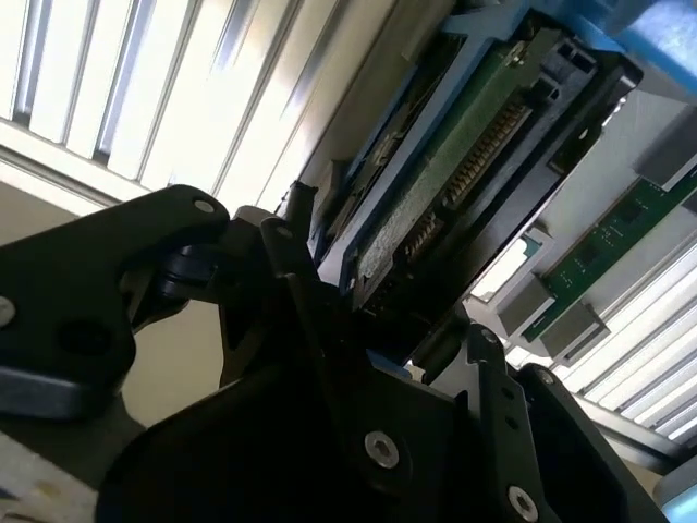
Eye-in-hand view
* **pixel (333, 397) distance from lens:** 2.8 inches
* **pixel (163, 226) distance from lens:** 3.6 inches
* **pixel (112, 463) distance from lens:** 2.2 inches
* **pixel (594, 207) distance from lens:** 9.2 inches
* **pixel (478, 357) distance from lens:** 4.5 inches
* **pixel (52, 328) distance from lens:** 2.4 inches
